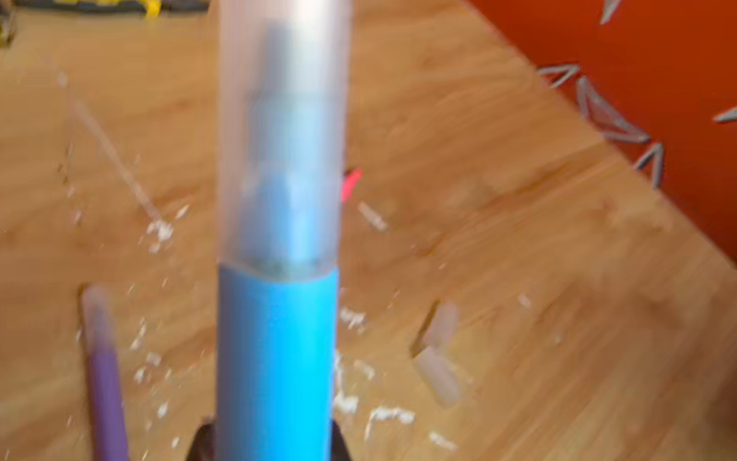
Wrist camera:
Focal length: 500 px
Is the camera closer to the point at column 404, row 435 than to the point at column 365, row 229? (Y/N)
Y

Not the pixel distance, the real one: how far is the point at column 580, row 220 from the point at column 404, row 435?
Approx. 31 centimeters

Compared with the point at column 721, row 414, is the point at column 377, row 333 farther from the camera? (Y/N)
N

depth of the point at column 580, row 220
Approx. 56 centimeters

